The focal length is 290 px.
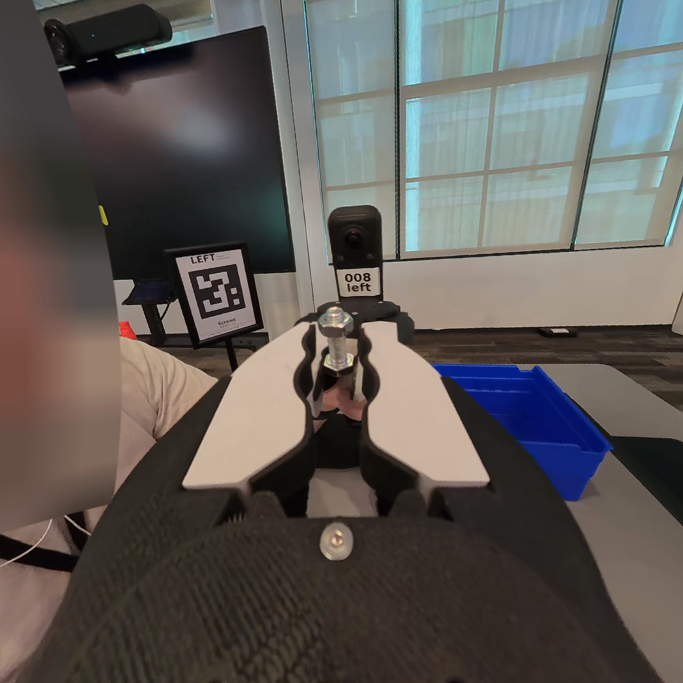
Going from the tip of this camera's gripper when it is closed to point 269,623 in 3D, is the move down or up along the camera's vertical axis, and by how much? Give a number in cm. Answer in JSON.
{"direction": "down", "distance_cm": 4.7}

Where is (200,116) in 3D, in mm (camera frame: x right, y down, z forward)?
(-633, -1012, 1288)

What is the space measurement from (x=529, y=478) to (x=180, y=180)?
177.9 cm

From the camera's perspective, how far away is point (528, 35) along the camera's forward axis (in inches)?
84.88

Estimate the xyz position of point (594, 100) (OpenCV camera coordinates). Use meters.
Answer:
(1.972, -1.873, 2.230)

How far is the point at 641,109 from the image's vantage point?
2.204 meters

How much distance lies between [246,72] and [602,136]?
9.089ft

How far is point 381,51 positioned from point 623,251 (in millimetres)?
2650

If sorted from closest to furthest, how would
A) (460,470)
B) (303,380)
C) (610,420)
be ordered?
(460,470) → (303,380) → (610,420)

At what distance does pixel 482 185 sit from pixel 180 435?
3.131 m

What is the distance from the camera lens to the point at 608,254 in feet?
8.262

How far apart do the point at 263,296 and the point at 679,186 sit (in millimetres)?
3665

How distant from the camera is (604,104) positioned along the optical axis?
222.8 centimetres

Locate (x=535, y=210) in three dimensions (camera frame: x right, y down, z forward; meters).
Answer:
(1.731, -1.167, 2.552)

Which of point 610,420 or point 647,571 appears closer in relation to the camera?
point 647,571

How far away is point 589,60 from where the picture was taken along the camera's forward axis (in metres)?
2.155

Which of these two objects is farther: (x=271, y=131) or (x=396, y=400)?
(x=271, y=131)

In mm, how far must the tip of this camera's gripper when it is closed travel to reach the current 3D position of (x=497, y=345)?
2850

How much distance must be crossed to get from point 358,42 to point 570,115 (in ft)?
5.907

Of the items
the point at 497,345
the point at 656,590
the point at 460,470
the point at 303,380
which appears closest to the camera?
the point at 460,470

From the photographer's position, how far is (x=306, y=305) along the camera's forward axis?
2782 mm

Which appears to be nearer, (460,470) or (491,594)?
(491,594)

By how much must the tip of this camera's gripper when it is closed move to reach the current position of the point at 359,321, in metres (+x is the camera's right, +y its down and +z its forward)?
(0.016, -0.011, 0.090)

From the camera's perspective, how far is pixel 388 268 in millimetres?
2854

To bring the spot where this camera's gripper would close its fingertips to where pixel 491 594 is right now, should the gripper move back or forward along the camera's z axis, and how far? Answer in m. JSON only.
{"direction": "back", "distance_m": 0.101}

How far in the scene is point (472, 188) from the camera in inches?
101.13

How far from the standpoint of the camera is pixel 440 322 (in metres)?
2.959
